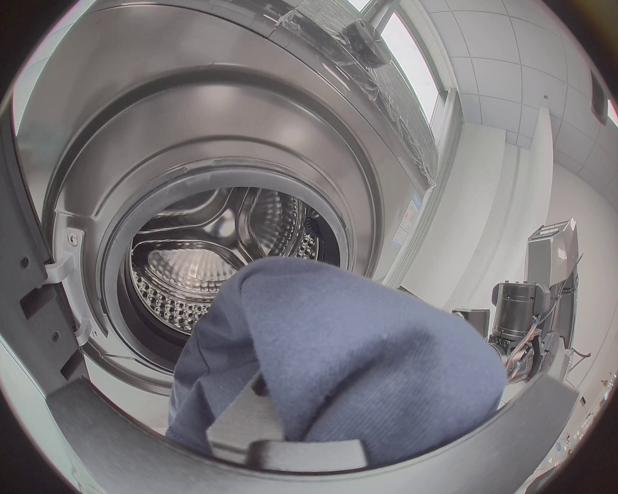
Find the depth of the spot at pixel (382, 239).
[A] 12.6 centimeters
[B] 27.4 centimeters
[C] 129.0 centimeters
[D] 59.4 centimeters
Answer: B
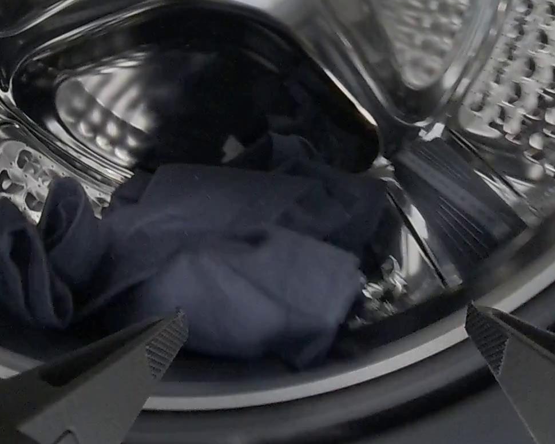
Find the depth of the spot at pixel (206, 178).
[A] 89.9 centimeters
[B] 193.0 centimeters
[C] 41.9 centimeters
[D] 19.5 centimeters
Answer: D
